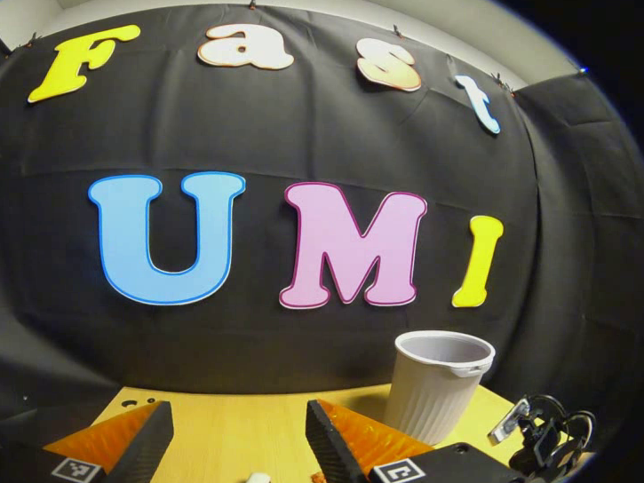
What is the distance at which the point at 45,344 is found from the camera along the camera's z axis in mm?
400

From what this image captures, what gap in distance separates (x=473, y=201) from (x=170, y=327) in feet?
2.87

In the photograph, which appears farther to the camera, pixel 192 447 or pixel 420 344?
pixel 420 344

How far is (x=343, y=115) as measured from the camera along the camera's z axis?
0.60m

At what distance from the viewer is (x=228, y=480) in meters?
0.31

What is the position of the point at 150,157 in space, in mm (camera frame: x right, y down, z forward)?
(-326, -207, 475)

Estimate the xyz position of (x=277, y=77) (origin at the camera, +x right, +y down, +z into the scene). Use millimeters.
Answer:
(-65, -430, 552)

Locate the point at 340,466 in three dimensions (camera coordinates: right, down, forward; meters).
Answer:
(0.016, 0.091, 0.074)

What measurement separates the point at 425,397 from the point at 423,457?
0.51 meters

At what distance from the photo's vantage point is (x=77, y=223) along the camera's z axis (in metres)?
0.43

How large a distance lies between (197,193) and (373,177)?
0.39m

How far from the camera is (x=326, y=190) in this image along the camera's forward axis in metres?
0.61

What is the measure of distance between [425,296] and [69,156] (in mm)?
951

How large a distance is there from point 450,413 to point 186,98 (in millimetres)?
930

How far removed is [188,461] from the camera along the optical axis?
0.34m

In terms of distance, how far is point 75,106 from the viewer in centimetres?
41.9

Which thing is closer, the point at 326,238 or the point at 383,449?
the point at 383,449

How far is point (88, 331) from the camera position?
0.46 metres

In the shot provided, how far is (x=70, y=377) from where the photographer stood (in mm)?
431

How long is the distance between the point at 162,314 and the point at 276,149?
0.48m

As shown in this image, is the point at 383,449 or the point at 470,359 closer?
the point at 383,449
